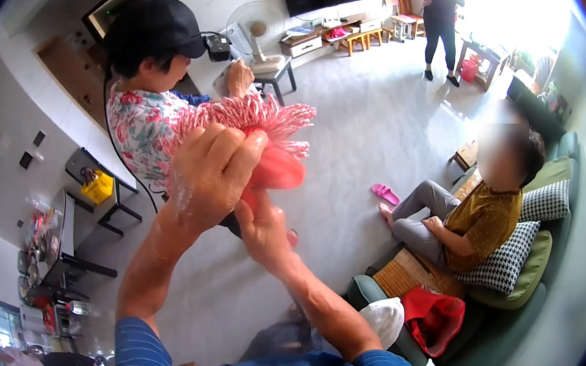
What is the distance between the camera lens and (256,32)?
1.389m

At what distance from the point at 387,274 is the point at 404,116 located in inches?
57.29

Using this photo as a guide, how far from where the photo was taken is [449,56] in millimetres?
1540

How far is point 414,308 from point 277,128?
86.4 cm

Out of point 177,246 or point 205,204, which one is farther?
point 177,246

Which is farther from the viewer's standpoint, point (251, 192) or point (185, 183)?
point (251, 192)

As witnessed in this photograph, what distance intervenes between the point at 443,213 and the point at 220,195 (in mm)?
1159

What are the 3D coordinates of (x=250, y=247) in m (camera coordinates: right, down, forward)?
(-0.061, 0.093, 0.305)

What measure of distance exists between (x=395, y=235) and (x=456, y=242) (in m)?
0.321

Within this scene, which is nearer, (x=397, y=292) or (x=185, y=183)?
(x=185, y=183)

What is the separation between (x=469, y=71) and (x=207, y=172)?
9.547 feet

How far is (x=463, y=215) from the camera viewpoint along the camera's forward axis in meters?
0.719

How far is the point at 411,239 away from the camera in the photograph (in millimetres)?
916

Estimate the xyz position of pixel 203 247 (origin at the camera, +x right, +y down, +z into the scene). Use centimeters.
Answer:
(-61.4, 44.0, 138.0)

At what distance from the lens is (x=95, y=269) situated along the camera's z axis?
186.2 cm

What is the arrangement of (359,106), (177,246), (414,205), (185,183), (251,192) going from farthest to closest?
(359,106) > (414,205) > (251,192) > (177,246) > (185,183)

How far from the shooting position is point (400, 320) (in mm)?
575

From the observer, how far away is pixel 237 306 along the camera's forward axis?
4.161ft

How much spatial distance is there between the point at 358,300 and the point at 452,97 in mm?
2303

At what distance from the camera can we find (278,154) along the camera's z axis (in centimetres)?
25.8

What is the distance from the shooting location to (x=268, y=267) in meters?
0.309

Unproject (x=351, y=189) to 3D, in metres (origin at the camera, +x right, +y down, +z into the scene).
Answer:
(0.410, 0.047, 1.511)

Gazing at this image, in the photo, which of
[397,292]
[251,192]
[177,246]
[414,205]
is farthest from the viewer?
[414,205]
